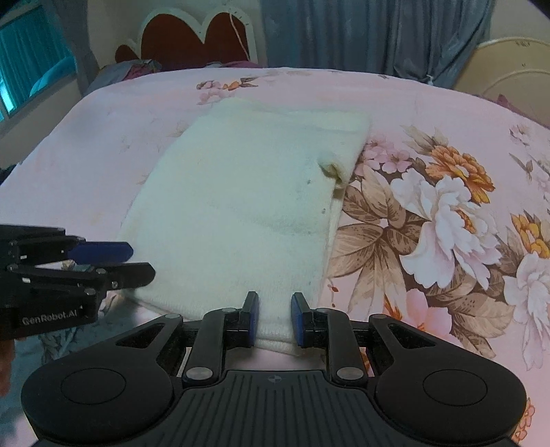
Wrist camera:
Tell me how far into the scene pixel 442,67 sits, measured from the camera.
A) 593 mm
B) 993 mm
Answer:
B) 993 mm
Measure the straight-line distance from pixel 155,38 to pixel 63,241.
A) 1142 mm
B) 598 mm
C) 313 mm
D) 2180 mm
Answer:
D) 2180 mm
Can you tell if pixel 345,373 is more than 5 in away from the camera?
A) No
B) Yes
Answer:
A) No
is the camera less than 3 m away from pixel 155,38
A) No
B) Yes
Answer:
B) Yes
